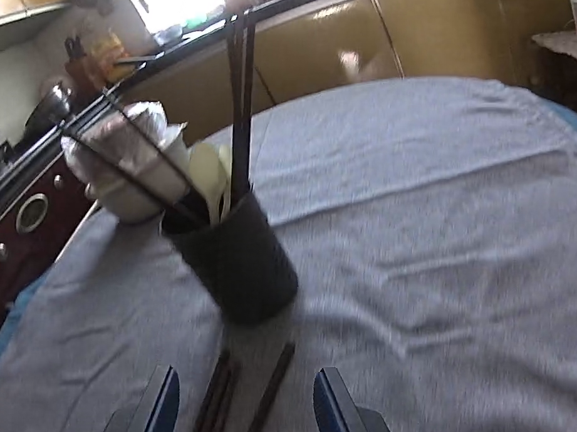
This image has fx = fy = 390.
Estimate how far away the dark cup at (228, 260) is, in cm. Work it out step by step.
Physical size ≈ 6.7 cm
Opposite edges: (197, 277), (274, 235)
Apparent size = √((274 − 197)² + (277 − 235)²) = 88 px
Distance = focal length × physical size ÷ apparent size = 390 × 6.7 ÷ 88 = 29.7 cm
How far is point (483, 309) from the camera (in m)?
0.22
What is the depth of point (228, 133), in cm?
70.2
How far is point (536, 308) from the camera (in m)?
0.20
